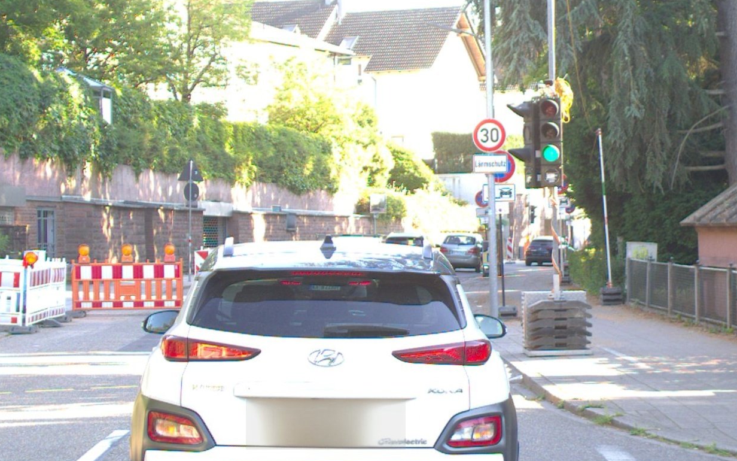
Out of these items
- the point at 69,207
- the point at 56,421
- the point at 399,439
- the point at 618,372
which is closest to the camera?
the point at 399,439

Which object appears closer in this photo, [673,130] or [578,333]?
[578,333]

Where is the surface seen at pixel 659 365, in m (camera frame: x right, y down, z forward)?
(3.31, 1.52, 23.19)

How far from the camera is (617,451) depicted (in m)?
15.8

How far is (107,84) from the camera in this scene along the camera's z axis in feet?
204

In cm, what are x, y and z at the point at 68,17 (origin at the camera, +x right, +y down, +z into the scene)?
(-878, -618, 6036)

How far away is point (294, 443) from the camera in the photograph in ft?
28.3

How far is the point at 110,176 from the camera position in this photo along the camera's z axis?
62.0 meters

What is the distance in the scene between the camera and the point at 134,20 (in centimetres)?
7107

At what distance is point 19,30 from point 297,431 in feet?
172

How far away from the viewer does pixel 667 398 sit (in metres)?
19.3

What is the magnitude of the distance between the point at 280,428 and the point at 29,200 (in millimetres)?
45866

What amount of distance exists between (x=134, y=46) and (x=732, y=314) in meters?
45.1

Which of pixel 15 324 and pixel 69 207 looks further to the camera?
pixel 69 207

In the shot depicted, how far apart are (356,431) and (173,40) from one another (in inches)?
2596

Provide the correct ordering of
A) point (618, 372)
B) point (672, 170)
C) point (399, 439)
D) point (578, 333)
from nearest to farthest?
point (399, 439), point (618, 372), point (578, 333), point (672, 170)

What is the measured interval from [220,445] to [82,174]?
164ft

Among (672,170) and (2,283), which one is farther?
(672,170)

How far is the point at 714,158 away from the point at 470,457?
3331cm

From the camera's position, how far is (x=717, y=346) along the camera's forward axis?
26035 mm

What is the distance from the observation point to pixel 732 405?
18.6 meters

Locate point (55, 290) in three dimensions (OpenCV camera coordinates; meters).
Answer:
(-5.31, 1.01, 34.95)

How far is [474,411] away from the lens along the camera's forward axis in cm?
876
